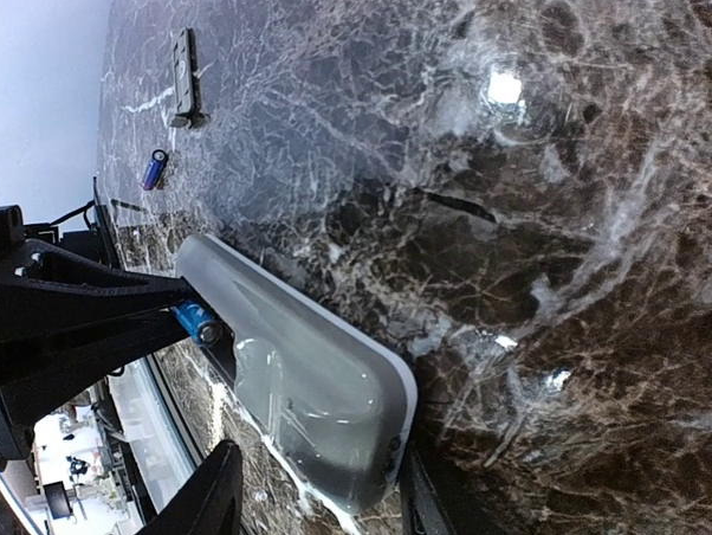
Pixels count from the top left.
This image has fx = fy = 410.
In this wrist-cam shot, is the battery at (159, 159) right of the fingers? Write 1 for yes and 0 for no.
0
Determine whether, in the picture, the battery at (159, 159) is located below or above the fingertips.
In the picture, the battery at (159, 159) is above the fingertips.
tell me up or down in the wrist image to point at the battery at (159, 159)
It has to go up to point at the battery at (159, 159).
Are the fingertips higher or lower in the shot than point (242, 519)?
In the shot, the fingertips appear higher than point (242, 519).
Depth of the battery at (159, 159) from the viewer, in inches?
Around 9.4 in.
